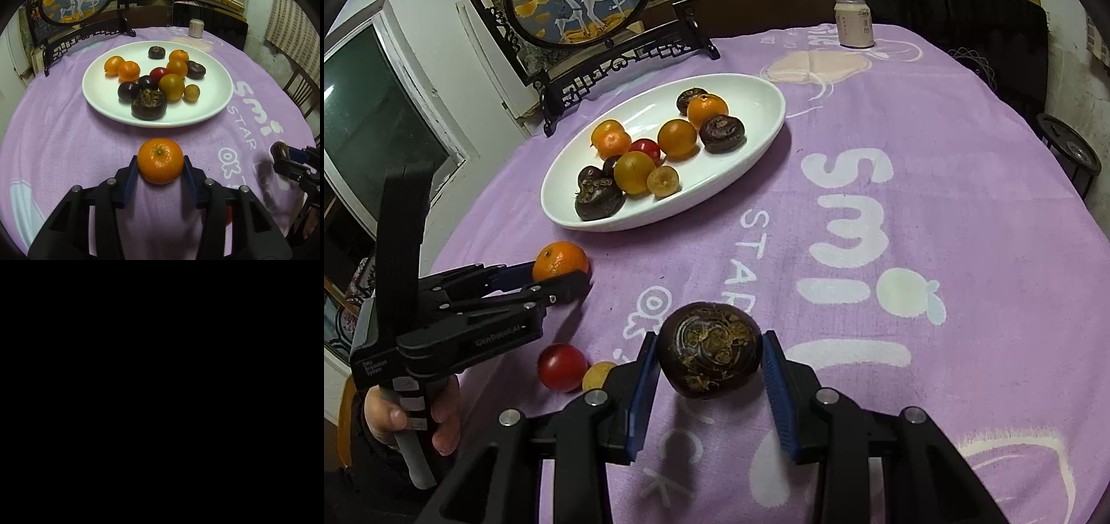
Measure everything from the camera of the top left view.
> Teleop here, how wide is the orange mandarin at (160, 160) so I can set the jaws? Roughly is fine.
Side to side, the width of the orange mandarin at (160, 160) is about 4 cm.
